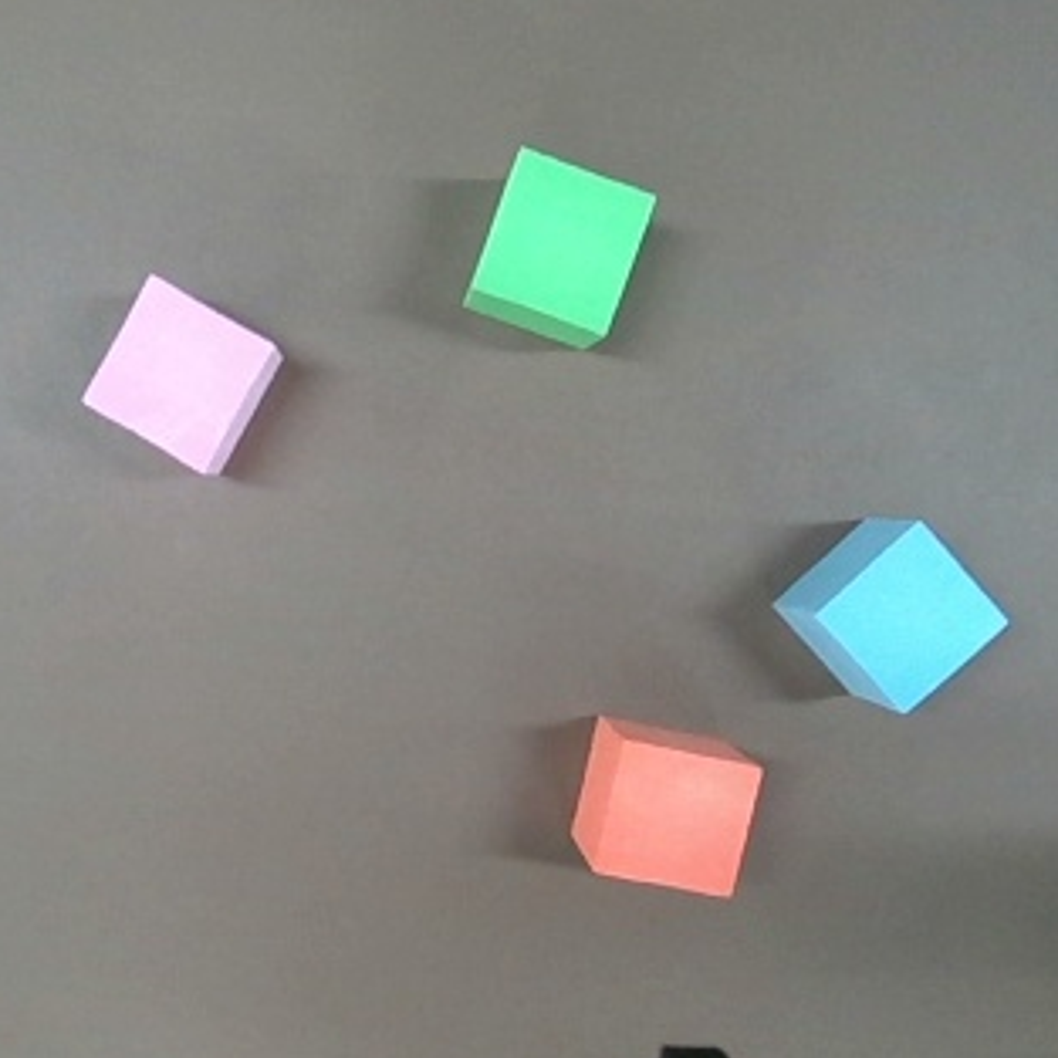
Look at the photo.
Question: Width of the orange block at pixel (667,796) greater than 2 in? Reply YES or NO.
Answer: YES.

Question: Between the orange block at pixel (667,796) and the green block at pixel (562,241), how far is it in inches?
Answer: 9.4

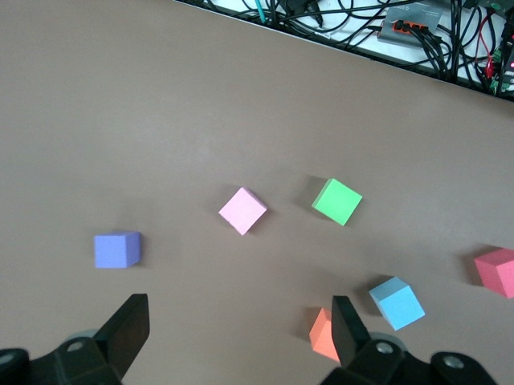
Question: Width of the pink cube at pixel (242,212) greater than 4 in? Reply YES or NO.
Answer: NO.

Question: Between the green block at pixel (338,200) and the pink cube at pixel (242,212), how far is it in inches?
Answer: 6.7

